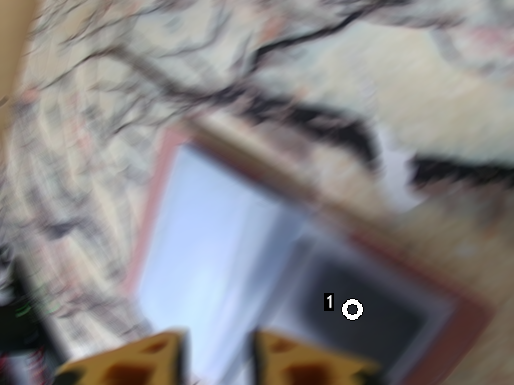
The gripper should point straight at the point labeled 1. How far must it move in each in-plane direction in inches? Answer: Right by 1.6 in, then down by 0.3 in
